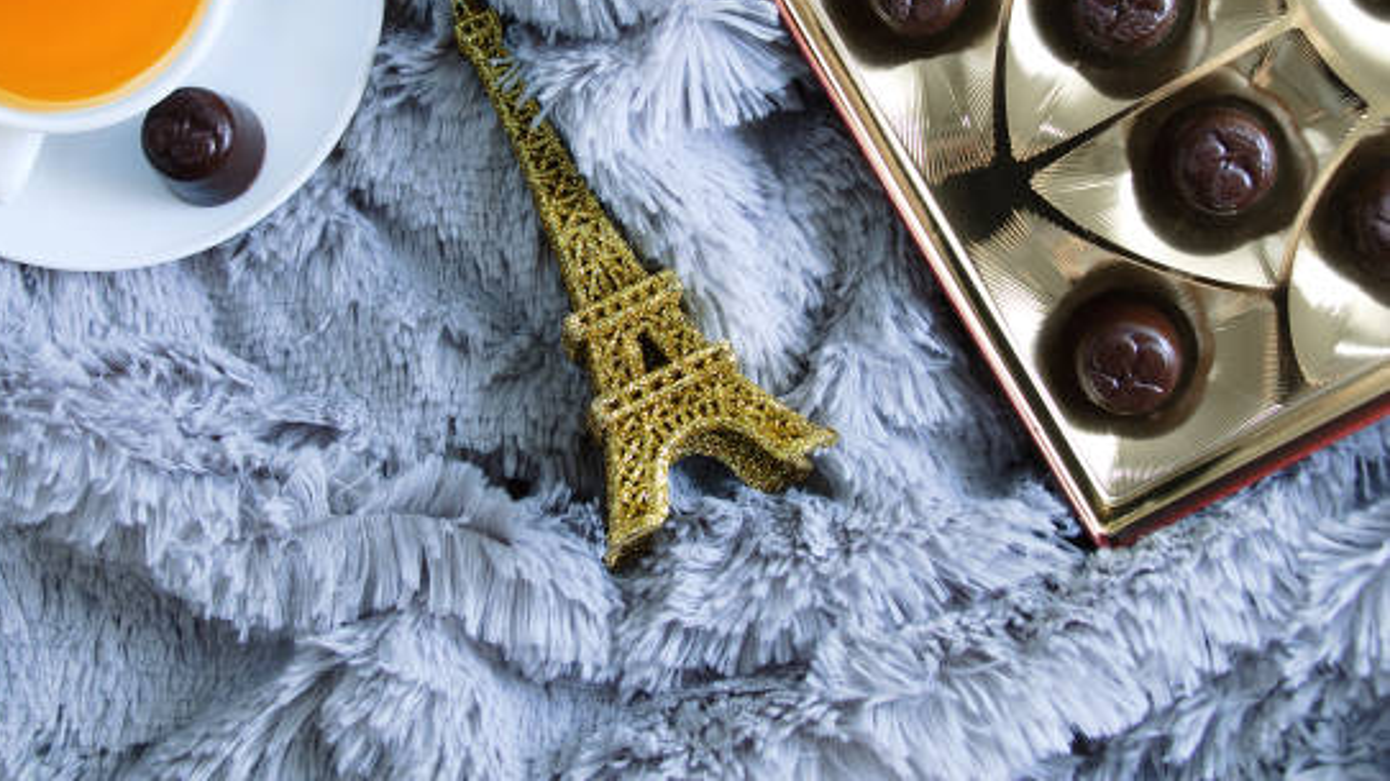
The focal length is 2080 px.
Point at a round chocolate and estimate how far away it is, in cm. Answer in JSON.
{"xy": [203, 144], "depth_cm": 51.4}
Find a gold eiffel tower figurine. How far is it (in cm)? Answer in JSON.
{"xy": [633, 331], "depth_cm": 53.8}
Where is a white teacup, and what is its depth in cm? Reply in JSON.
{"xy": [26, 126], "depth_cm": 50.2}
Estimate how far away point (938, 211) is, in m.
0.540
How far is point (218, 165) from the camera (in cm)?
51.6
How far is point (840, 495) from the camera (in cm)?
55.2
